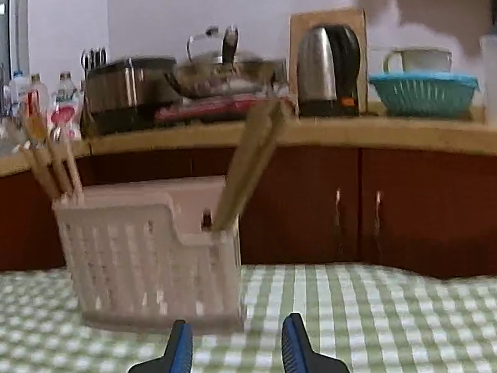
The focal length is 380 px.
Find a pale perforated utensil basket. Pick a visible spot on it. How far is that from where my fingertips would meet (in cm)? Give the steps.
Where the fingertips would meet: at (238, 341), depth ≈ 12.9 cm
Pale perforated utensil basket: at (142, 261), depth ≈ 34.6 cm
Forward = object depth − fingertip depth = 34.6 − 12.9 = 21.7 cm
Right of the fingertips ≈ -8.8 cm
Down from the fingertips ≈ -1.3 cm
Total distance = √(forward² + right² + down²) = √(21.7² + (-8.8)² + (-1.3)²) = 23.5 cm
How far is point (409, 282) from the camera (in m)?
0.432
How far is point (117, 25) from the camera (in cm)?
151.4
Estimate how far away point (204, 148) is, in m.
0.763
